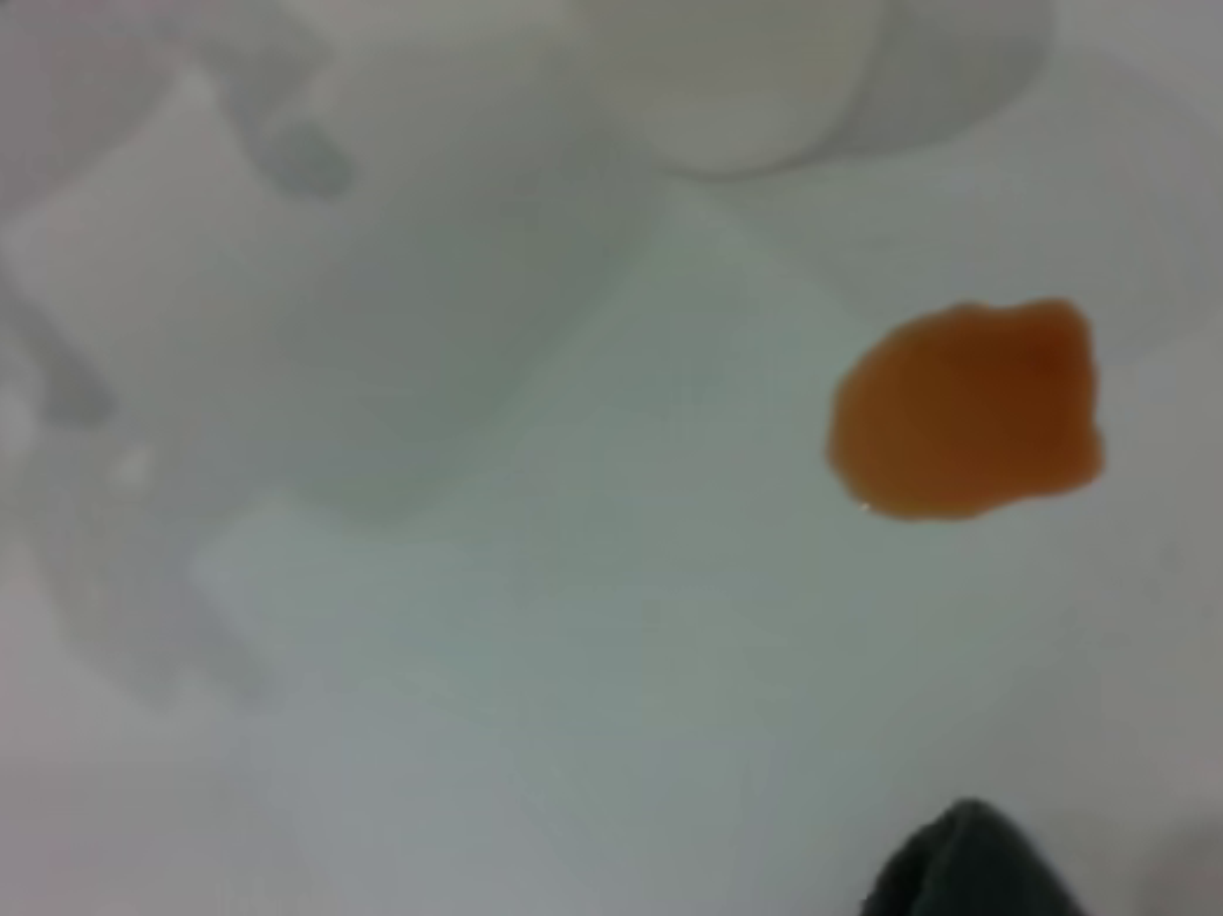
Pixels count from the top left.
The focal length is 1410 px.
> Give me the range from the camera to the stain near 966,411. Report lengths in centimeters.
~25.0 cm
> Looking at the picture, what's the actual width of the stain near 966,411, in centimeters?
~4.5 cm
